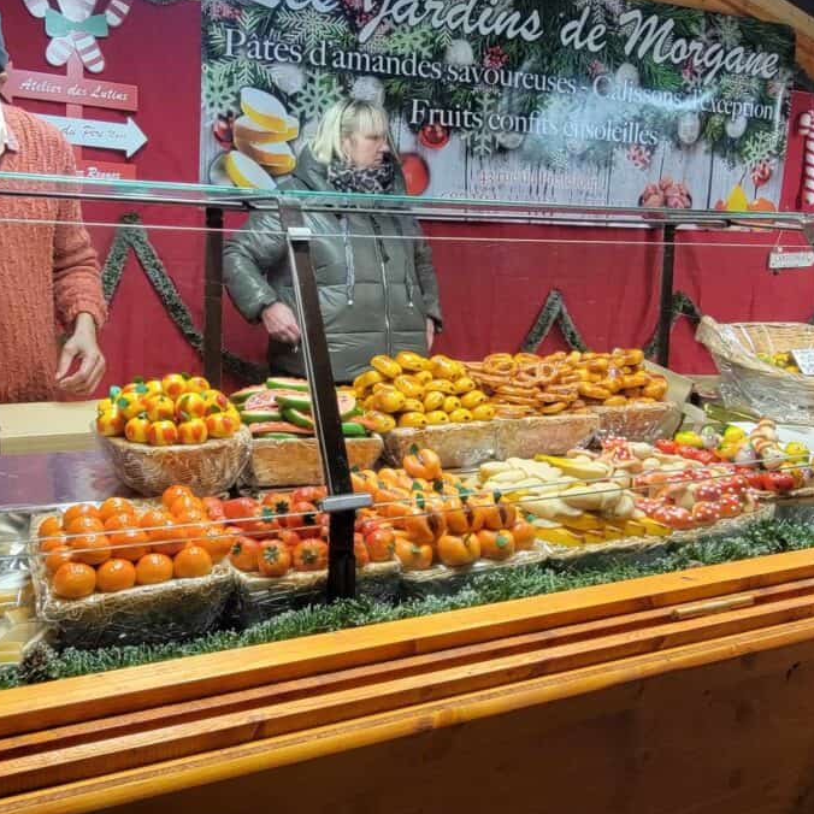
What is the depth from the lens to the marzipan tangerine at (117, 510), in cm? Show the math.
Edges: (98, 510), (134, 506)
Actual size parallel to the image plane: about 6.7 cm
Size in pixels = sqrt((134 - 98)^2 + (510 - 506)^2) = 36 px
Focal length: about 800 px
Distance from the camera = focal length * actual size / size in pixels = 800 * 6.7 / 36 = 148.9 cm
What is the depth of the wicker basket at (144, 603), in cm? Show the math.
Edges: (32, 576), (229, 603)
Actual size parallel to the image plane: about 33.2 cm
Size in pixels = sqrt((229 - 32)^2 + (603 - 576)^2) = 199 px
Distance from the camera = focal length * actual size / size in pixels = 800 * 33.2 / 199 = 133.5 cm
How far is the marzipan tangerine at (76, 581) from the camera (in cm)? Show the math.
Edges: (50, 581), (96, 581)
Actual size parallel to the image plane: about 7.4 cm
Size in pixels = 96 - 50 = 46 px
Distance from the camera = focal length * actual size / size in pixels = 800 * 7.4 / 46 = 128.7 cm
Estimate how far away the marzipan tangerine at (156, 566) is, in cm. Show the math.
Edges: (135, 568), (173, 568)
Actual size parallel to the image plane: about 6.4 cm
Size in pixels = 173 - 135 = 38 px
Distance from the camera = focal length * actual size / size in pixels = 800 * 6.4 / 38 = 134.7 cm
